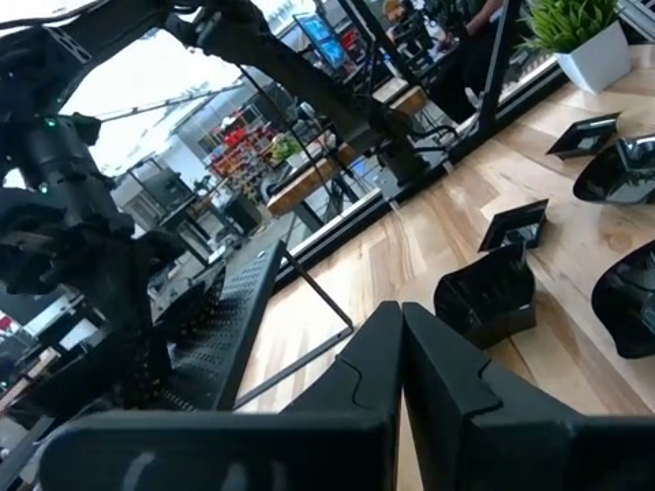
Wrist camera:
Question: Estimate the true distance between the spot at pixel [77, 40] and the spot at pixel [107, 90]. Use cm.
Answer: 399.7

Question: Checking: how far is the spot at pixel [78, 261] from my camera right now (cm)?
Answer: 36.8

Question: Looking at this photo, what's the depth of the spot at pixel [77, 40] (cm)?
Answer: 43.7

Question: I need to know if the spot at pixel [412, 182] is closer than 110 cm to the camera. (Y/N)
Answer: Y.

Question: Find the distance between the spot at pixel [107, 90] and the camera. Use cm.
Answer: 391.3

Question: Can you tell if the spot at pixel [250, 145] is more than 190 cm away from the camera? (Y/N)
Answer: Y.

